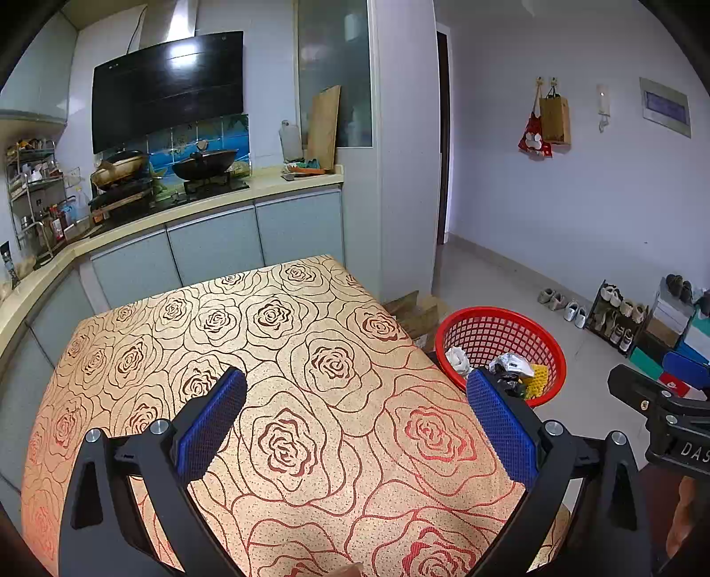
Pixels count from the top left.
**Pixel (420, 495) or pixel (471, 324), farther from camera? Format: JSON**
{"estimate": "pixel (471, 324)"}

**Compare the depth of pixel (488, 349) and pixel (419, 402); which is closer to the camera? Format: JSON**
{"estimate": "pixel (419, 402)"}

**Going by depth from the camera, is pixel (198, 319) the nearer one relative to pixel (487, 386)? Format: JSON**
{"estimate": false}

